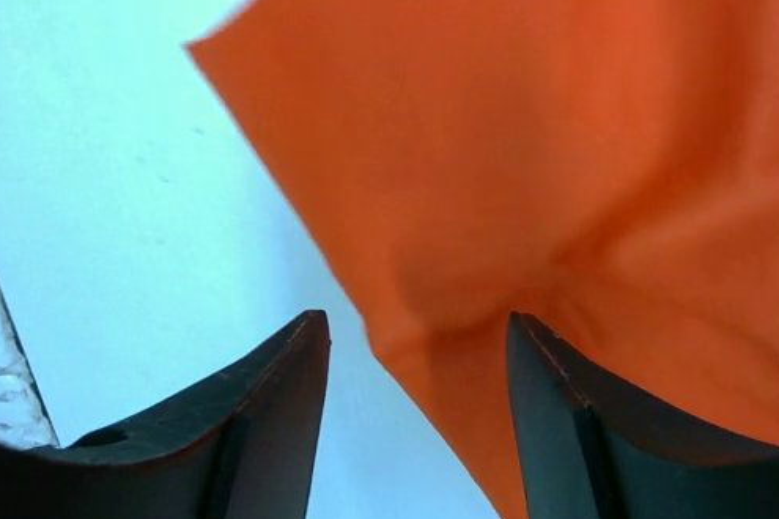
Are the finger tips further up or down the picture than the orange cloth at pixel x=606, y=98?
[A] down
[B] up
[A]
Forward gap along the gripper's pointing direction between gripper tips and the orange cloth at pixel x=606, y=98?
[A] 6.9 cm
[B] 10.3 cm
[A]
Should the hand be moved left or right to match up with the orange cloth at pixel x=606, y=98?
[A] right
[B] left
[A]
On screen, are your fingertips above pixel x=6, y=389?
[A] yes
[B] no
[A]
